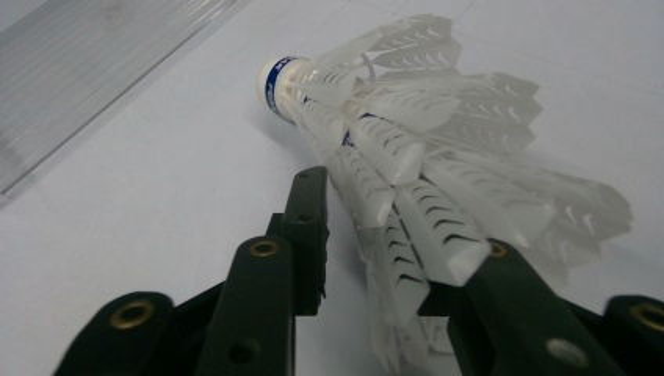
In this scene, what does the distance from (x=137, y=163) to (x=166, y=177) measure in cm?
2.1

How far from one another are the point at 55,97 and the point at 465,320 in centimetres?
24.5

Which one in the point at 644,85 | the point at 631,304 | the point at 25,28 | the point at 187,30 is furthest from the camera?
the point at 25,28

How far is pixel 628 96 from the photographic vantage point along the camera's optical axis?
127mm

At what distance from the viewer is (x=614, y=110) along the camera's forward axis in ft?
0.411

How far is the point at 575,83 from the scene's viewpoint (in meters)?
0.134

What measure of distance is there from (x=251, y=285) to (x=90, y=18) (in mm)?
271

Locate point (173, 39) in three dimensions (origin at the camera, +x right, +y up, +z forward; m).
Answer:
(-0.095, 0.089, 0.203)

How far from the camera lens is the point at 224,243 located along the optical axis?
0.429 feet

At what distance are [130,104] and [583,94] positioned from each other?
213 millimetres

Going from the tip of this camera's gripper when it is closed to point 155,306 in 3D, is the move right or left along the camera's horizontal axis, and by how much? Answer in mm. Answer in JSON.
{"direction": "left", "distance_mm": 40}

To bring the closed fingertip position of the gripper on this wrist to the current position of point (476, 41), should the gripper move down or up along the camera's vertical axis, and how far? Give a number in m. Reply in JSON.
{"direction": "up", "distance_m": 0.074}

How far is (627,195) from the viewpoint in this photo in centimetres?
11.0

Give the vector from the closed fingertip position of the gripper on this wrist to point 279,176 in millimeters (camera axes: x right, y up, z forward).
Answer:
(-30, 11, 28)

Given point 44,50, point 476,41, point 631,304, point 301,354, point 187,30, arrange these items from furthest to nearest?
point 44,50 → point 187,30 → point 476,41 → point 301,354 → point 631,304

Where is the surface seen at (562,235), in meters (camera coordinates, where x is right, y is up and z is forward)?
(0.063, -0.013, 0.092)

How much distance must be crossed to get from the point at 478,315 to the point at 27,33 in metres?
0.334

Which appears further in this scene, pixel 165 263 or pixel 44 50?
pixel 44 50

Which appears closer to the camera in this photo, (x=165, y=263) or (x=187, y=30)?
(x=165, y=263)

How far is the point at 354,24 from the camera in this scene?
0.179m

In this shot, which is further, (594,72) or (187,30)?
(187,30)

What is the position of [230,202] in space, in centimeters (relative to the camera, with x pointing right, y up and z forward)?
(-4.1, -0.6, 13.9)

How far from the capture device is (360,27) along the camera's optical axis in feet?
0.580

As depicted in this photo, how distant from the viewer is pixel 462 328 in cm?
6.2

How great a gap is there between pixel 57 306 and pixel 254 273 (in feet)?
0.389

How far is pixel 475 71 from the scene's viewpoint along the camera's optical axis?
0.480ft

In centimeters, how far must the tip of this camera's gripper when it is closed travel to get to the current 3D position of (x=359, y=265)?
2.0
